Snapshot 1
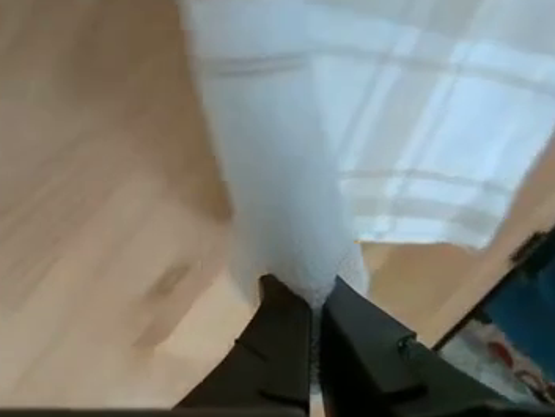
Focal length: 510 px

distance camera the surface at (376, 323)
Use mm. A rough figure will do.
The surface at (376, 323) sits about 80 millimeters away.

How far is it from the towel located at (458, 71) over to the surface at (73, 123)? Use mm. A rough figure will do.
I get 121 millimeters.

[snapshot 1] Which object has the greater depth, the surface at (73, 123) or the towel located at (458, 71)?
I'd go with the towel located at (458, 71).

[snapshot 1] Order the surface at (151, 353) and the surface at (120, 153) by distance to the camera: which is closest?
The surface at (120, 153) is in front.

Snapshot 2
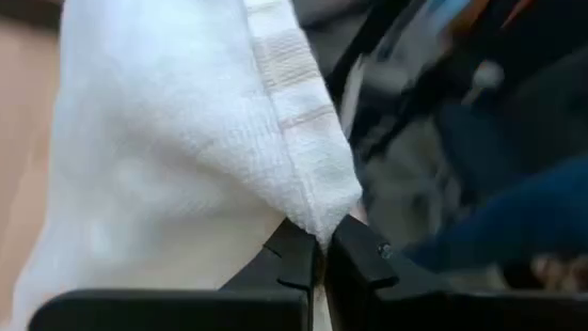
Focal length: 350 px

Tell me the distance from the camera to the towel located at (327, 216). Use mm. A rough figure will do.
Approximately 88 millimeters.

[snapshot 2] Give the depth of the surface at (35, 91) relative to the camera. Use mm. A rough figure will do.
About 434 millimeters.

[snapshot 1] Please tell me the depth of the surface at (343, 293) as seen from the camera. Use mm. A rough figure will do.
93 millimeters or so.

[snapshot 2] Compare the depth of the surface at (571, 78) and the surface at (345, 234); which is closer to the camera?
Looks like the surface at (345, 234).

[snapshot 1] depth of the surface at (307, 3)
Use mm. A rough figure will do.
The camera is 129 millimeters from the surface at (307, 3).

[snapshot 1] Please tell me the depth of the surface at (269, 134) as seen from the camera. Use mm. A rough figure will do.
109 millimeters.

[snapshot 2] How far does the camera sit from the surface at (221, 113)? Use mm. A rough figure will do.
It's about 102 millimeters away.

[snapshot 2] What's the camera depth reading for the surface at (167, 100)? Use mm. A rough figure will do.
Roughly 112 millimeters.

